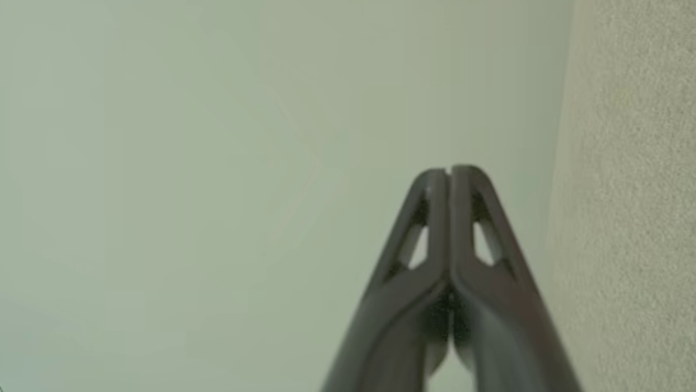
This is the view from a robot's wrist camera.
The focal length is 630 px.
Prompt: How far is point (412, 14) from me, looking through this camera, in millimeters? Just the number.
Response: 758

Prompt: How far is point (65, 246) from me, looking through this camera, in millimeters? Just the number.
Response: 995

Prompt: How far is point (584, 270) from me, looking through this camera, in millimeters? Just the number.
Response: 432

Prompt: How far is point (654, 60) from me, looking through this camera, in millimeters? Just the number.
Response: 279

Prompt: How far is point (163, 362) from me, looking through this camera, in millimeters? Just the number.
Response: 1140

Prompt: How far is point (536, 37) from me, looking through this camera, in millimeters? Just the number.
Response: 766

